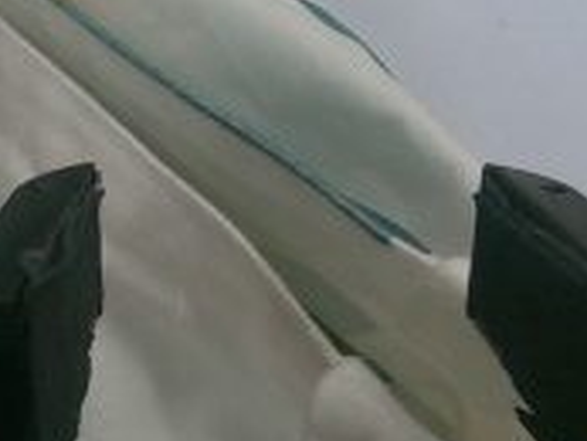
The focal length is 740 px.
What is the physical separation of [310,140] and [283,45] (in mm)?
32

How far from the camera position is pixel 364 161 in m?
0.238

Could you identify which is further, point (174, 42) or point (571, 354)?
point (174, 42)

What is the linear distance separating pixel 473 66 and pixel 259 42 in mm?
134

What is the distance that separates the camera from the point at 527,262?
0.290 ft

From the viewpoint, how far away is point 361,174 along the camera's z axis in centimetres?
24.0

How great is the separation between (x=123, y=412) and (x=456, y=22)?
0.803 feet

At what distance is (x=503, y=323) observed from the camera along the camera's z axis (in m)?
0.095

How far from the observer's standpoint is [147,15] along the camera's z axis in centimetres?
24.9

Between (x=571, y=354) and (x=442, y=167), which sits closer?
(x=571, y=354)

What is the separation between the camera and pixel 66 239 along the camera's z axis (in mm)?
80

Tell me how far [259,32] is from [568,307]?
0.181 m

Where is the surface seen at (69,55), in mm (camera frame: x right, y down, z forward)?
(-59, -43, 188)

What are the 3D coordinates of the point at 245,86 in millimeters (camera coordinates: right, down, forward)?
(-16, -45, 244)

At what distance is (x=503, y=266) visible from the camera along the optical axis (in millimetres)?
94

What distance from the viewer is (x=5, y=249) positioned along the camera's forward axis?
0.248 feet

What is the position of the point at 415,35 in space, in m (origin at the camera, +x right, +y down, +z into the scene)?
(0.057, -0.087, 0.347)

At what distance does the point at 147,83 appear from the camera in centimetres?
18.2

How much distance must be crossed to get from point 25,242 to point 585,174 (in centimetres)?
27.4

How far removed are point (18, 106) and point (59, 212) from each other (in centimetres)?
12.2

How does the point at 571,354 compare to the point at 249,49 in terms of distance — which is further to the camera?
the point at 249,49
